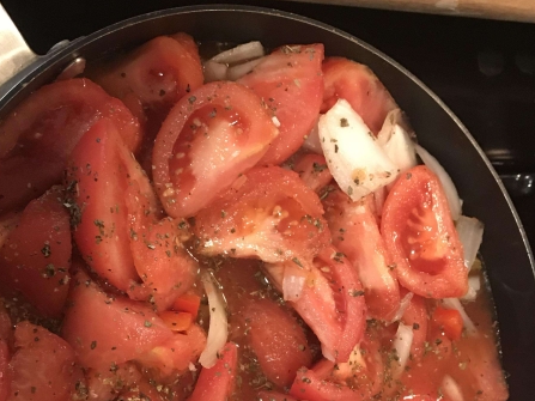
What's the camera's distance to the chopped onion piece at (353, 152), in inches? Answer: ~17.7 in
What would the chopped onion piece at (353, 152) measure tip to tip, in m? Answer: ~0.039 m
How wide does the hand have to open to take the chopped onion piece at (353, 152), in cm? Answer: ~2.3 cm
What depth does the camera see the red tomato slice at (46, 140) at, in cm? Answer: ~41.2 cm
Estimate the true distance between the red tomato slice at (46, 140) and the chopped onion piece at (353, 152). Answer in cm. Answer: ~13.0 cm
